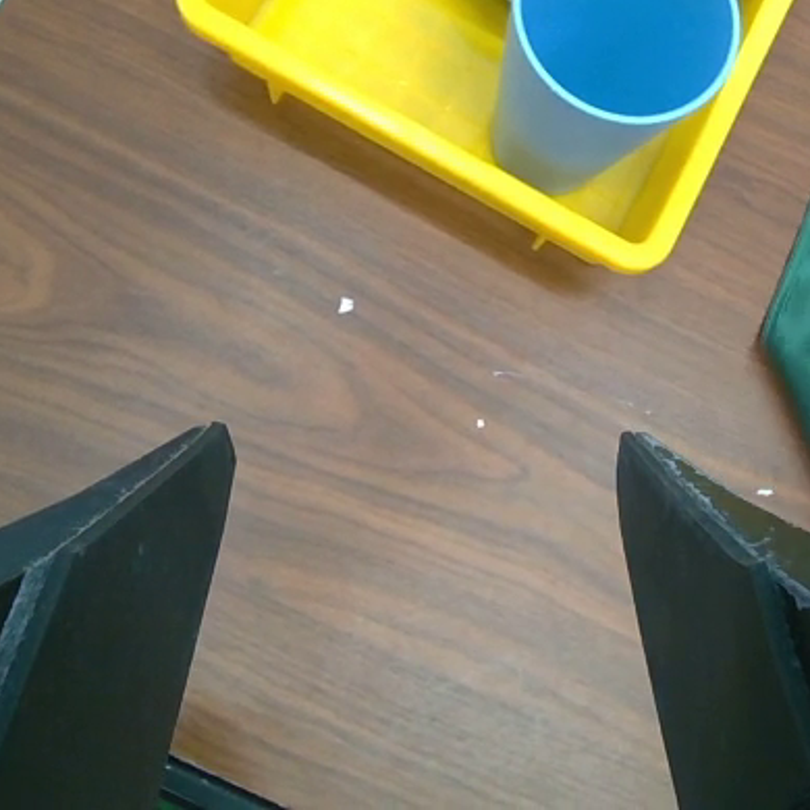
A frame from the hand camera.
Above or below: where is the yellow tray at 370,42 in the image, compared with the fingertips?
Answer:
above
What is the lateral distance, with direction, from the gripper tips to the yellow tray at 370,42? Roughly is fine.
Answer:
4 cm left
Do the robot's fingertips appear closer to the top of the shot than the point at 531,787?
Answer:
yes
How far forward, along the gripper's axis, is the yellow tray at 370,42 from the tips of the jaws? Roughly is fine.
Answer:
31 cm
